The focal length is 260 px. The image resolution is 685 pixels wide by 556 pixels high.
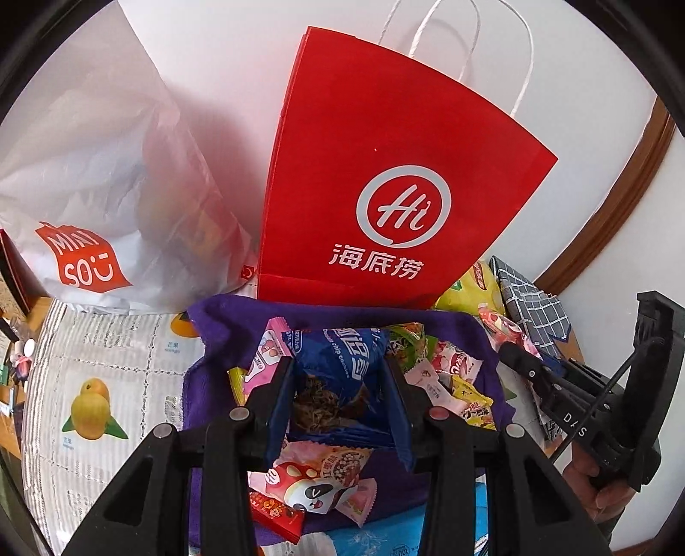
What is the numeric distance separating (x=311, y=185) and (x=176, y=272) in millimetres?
132

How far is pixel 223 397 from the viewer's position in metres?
0.192

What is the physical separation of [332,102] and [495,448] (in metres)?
0.190

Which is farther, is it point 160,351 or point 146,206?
point 160,351

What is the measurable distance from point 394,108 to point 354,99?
0.027 metres

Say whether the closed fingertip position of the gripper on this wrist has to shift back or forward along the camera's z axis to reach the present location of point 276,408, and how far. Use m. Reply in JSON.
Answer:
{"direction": "back", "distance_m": 0.048}

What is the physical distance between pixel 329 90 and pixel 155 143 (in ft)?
0.374

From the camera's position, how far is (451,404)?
0.237 meters

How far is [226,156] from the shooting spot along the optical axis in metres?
0.240

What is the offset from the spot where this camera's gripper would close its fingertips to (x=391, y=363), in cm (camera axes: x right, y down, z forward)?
(2.4, -0.6, -2.1)

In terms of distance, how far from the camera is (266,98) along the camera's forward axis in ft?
0.645

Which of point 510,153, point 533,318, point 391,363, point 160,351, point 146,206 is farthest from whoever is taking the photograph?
point 533,318

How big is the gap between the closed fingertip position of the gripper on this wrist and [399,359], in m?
0.159

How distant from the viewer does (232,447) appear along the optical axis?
2.39 inches

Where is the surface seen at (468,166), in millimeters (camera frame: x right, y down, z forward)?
(104, -104, 171)

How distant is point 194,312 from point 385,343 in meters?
0.174

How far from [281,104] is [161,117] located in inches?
5.22

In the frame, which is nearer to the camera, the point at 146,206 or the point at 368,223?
the point at 146,206

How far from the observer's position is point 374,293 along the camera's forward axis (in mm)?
291

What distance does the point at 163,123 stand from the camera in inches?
4.53

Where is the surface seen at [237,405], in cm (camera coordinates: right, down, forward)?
(-8.6, 9.2, 20.1)

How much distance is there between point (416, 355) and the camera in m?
0.270

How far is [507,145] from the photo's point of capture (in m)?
0.151

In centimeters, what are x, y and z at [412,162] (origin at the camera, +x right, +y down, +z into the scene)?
(5.5, -10.0, 17.1)

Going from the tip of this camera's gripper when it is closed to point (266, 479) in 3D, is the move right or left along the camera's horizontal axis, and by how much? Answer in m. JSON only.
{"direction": "left", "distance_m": 0.043}

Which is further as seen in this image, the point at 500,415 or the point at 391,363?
the point at 500,415

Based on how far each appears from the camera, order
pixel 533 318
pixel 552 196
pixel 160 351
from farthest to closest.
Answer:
pixel 533 318 → pixel 552 196 → pixel 160 351
